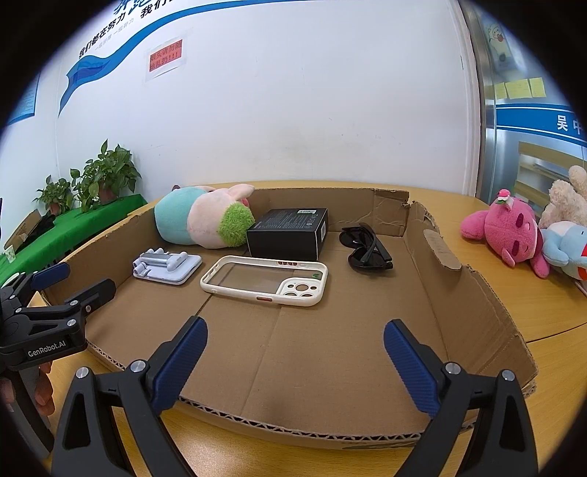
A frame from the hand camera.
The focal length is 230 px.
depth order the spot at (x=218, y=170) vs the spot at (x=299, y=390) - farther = spot at (x=218, y=170)
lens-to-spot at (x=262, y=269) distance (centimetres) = 29.3
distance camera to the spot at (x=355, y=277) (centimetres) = 26.6
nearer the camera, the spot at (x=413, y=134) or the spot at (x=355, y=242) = spot at (x=355, y=242)
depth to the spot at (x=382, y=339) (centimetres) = 18.2
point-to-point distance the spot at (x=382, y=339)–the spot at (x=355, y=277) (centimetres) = 9.7
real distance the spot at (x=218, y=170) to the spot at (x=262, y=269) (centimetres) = 79.9
